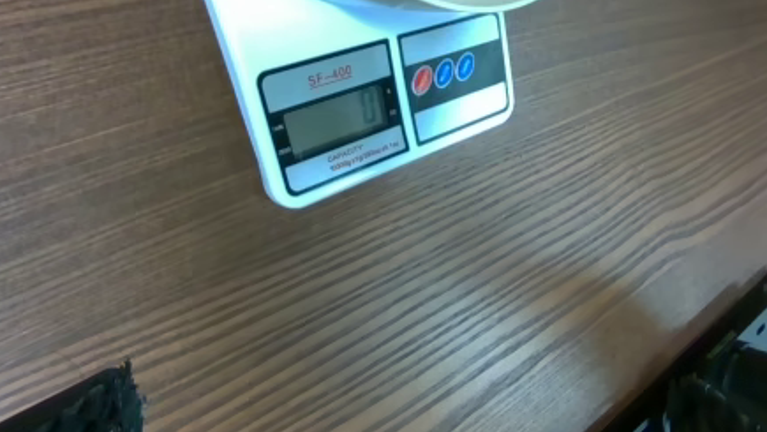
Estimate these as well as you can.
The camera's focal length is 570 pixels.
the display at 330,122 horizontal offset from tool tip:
left by 4cm
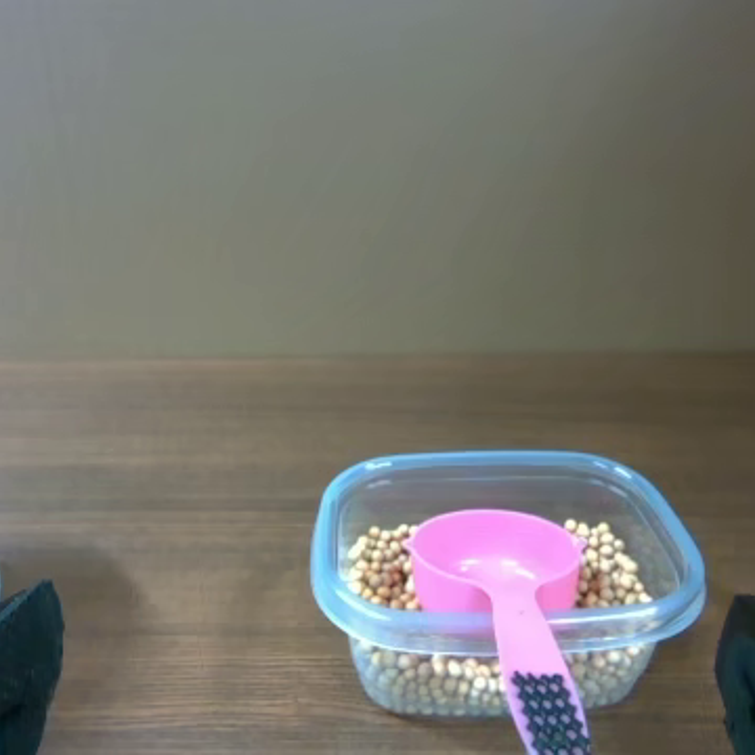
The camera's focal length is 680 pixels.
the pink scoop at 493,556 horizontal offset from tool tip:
right by 5cm
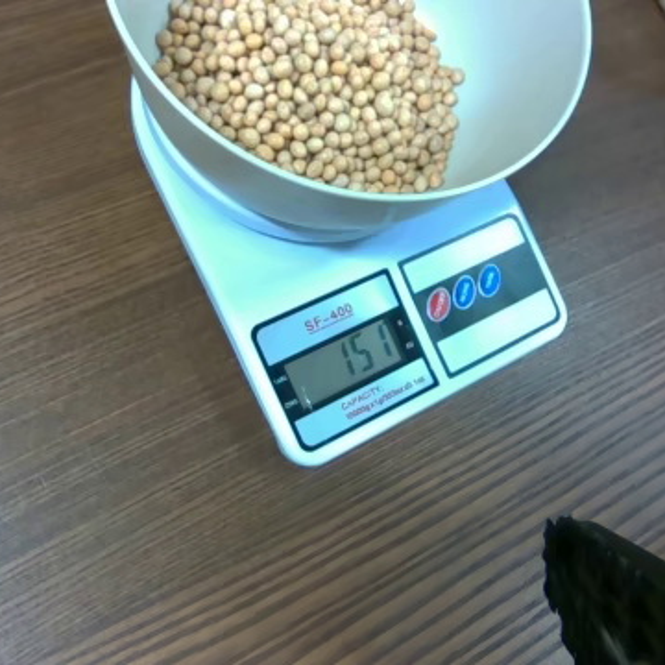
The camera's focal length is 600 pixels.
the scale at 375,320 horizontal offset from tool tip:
right by 4cm
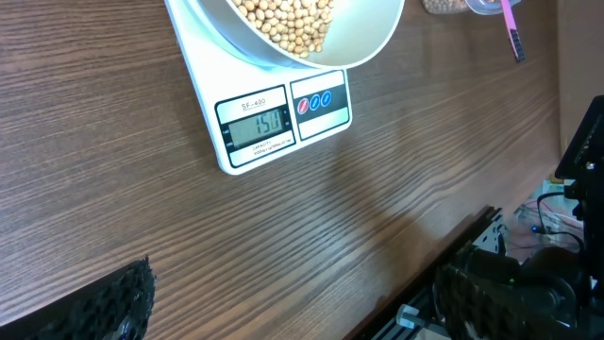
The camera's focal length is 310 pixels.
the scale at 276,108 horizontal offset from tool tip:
left by 2cm
